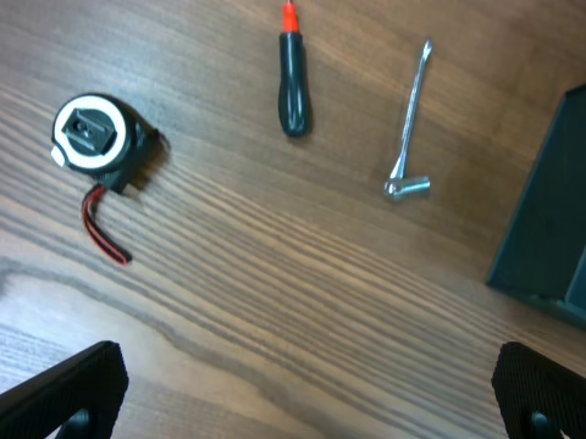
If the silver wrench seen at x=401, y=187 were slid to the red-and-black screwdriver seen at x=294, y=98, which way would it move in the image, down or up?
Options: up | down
up
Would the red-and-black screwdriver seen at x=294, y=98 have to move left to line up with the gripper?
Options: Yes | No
No
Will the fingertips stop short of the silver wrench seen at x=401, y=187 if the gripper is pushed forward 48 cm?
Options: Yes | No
No
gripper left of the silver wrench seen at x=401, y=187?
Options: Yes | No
Yes
